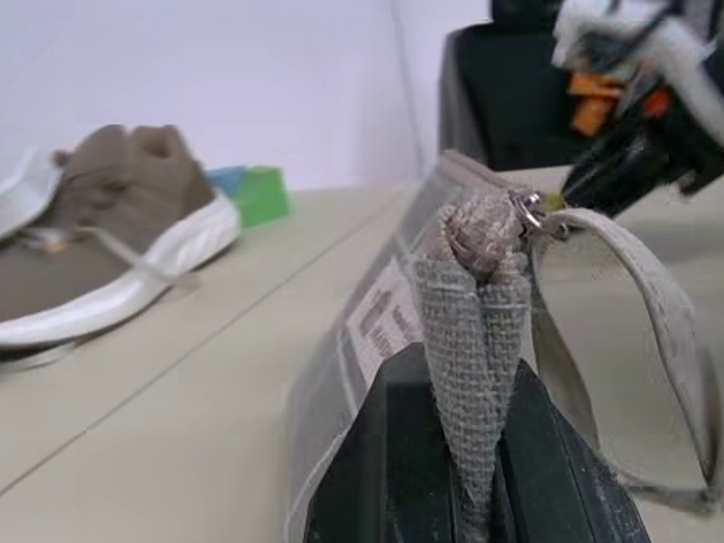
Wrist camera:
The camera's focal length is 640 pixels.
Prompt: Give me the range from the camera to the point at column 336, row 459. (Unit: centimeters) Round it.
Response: ~7 cm

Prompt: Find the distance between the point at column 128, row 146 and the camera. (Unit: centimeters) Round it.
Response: ~45 cm

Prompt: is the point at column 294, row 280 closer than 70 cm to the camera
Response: yes

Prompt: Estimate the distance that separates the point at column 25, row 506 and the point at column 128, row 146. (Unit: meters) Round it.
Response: ~0.28 m

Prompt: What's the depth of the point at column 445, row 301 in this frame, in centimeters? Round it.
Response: ~6 cm

